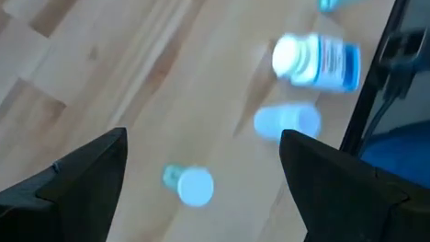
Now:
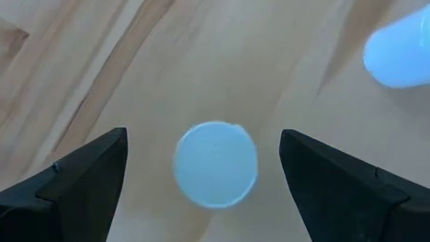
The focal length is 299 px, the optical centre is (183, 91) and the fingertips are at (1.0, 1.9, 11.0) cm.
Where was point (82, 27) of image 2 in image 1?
[101, 102]
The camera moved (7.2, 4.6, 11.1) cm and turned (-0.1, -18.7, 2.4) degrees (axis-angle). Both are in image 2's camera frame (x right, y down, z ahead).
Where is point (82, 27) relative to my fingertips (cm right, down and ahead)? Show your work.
Match in image 1: (101, 102)
Lens distortion: small
Without the rotation = (101, 102) rotated by (0.1, 18.7, -2.4) degrees = (201, 102)
Shift in x = 201 − 82 = 119 px
Pixels from centre = 201 − 183 = 18 px
Depth = (focal length × move right − pixels from centre × move ahead) ÷ shift = (299 × 7.2 − 18 × 11.1) ÷ 119 = (2152.8 − 199.8) ÷ 119 = 1953 ÷ 119 = 16.4 cm
Right of the camera = (x − centre x) × depth ÷ focal length = (82 − 183) × 16.4 ÷ 299 = -5.5 cm
Down from the camera = (y − centre y) × depth ÷ focal length = (27 − 91) × 16.4 ÷ 299 = -3.5 cm
From the fingertips = (right, down, depth) − fingertips = (-5.5, -3.5, 16.4) − (1.0, 1.9, 11.0) = (-6.5, -5.4, 5.4) cm
Between the fingers? no
